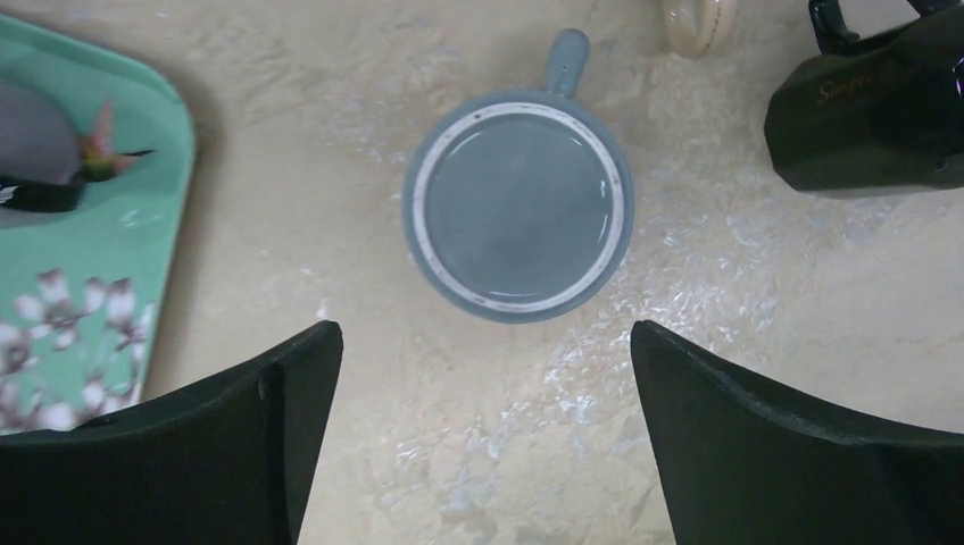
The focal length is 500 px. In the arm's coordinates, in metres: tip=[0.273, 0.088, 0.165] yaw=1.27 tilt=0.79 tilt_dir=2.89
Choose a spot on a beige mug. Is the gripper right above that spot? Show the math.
Beige mug: at (700, 34)
Going straight down, the gripper lands at: (496, 297)
Gap right in the picture ≈ 0.099 m
Gap up in the picture ≈ 0.124 m
Picture right, in the arm's axes = (cos(yaw), sin(yaw)) = (cos(1.27), sin(1.27)) = (0.296, 0.955)
Picture up, in the arm's axes = (-sin(yaw), cos(yaw)) = (-0.955, 0.296)
Move = gap right × picture right + gap up × picture up = 0.099 × (0.296, 0.955) + 0.124 × (-0.955, 0.296) = (-0.089, 0.131) m
New position = tip + move = (0.273, 0.088) + (-0.089, 0.131) = (0.184, 0.219) m
Length of the move = √((-0.089)² + 0.131²) = 0.158 m
Lined up (within 0.02 m)? 0.158 ≥ 0.02, so no
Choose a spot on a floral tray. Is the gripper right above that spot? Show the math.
Floral tray: at (85, 266)
Going straight down, the gripper lands at: (496, 297)
Gap right in the picture ≈ -0.256 m
Gap up in the picture ≈ 0.009 m
Picture right, in the arm's axes = (cos(yaw), sin(yaw)) = (cos(1.27), sin(1.27)) = (0.296, 0.955)
Picture up, in the arm's axes = (-sin(yaw), cos(yaw)) = (-0.955, 0.296)
Move = gap right × picture right + gap up × picture up = -0.256 × (0.296, 0.955) + 0.009 × (-0.955, 0.296) = (-0.084, -0.242) m
New position = tip + move = (0.273, 0.088) + (-0.084, -0.242) = (0.189, -0.154) m
Length of the move = √((-0.084)² + (-0.242)²) = 0.256 m
Lined up (within 0.02 m)? 0.256 ≥ 0.02, so no
